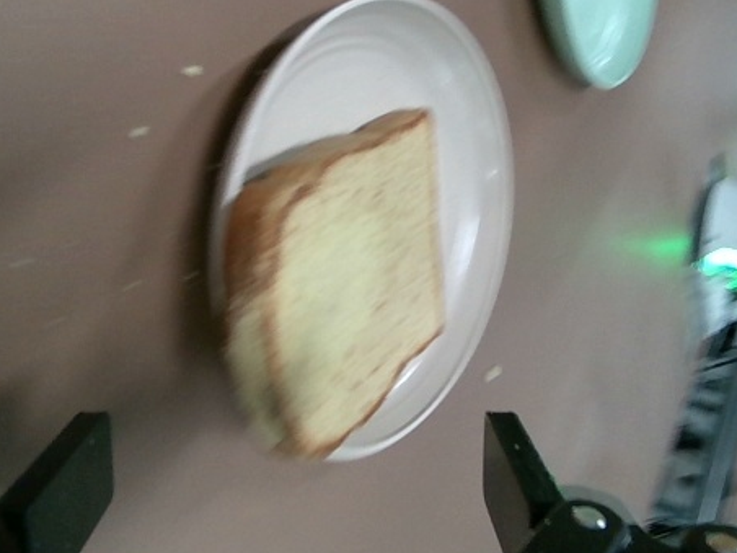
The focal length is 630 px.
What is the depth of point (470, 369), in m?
0.395
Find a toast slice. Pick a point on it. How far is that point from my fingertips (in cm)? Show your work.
Where the fingertips would meet: at (299, 425), depth ≈ 16.4 cm
Toast slice: at (331, 235), depth ≈ 22.8 cm
Ahead = object depth − fingertip depth = 22.8 − 16.4 = 6.4 cm
Right of the fingertips ≈ 0.8 cm
Down from the fingertips ≈ -4.5 cm
Distance = √(ahead² + right² + down²) = √(6.4² + 0.8² + (-4.5)²) = 7.9 cm
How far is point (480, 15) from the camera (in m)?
0.366
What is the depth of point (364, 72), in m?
0.281
